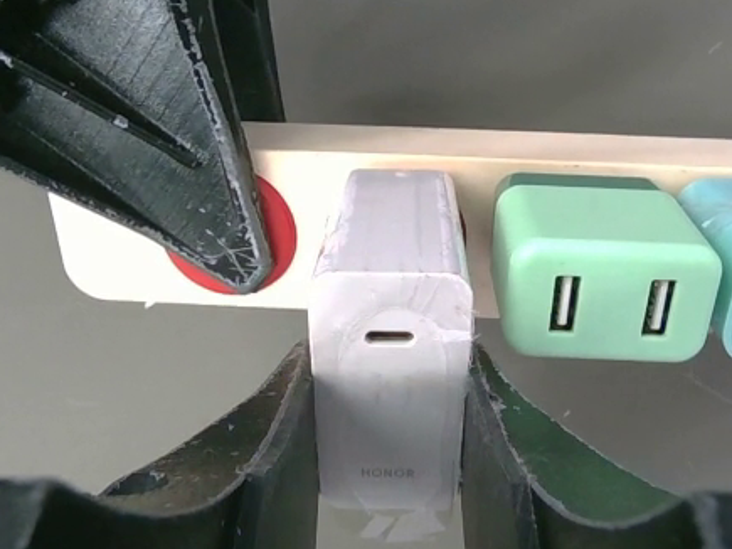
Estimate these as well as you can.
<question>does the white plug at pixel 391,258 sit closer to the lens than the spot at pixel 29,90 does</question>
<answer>yes</answer>
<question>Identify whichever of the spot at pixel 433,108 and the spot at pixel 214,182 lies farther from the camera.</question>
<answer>the spot at pixel 433,108</answer>
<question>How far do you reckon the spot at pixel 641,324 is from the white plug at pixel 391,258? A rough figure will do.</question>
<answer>5 centimeters</answer>
